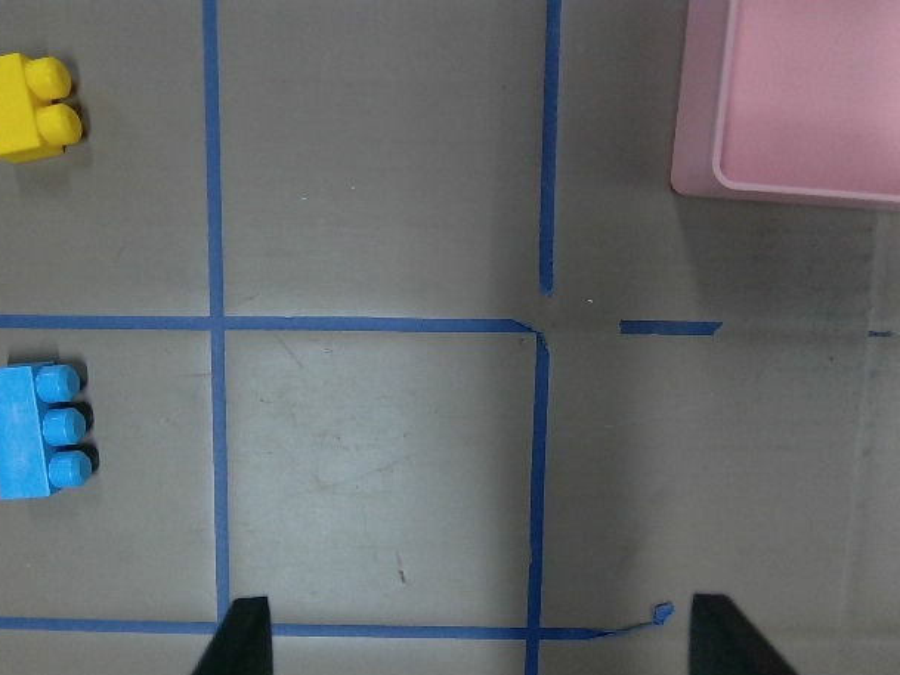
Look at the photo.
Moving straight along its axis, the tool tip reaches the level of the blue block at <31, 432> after 12.6 inches.
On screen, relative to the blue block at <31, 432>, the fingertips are lower.
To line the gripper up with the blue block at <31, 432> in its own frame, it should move 11.7 inches left and 1.3 inches down.
